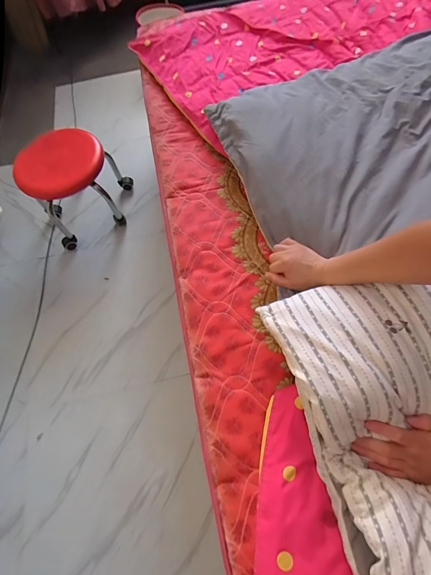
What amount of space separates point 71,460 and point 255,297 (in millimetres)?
809

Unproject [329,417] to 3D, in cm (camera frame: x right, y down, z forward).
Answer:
(15.3, 17.5, 40.1)

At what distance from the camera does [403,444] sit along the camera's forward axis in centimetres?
42.3

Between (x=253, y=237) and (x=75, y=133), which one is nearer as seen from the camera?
(x=253, y=237)

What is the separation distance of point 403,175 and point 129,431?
103.8 cm

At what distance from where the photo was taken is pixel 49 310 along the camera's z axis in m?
1.129

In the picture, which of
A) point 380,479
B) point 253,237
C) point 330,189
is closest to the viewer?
point 380,479

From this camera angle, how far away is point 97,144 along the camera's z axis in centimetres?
114.6

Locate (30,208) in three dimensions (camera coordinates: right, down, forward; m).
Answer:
(-0.889, -0.382, 1.441)

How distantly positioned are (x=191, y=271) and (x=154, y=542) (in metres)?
0.719

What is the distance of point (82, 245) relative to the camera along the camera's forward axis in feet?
4.237

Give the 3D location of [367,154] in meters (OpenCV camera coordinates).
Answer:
(0.331, -0.290, 0.651)

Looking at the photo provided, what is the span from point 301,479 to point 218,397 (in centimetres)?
17.9

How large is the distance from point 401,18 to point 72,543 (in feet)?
6.431

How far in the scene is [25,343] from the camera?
1.132 meters

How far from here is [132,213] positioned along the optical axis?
1.343 meters

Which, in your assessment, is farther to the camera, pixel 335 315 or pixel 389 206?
pixel 389 206

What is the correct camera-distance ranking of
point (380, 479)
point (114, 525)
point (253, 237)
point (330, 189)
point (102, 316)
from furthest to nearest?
point (102, 316), point (114, 525), point (253, 237), point (330, 189), point (380, 479)

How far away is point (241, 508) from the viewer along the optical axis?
464mm

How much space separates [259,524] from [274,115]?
81.5 centimetres

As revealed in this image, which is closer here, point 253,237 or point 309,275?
point 309,275

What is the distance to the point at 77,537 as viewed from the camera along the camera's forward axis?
0.843 metres

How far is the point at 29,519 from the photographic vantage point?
86.9cm
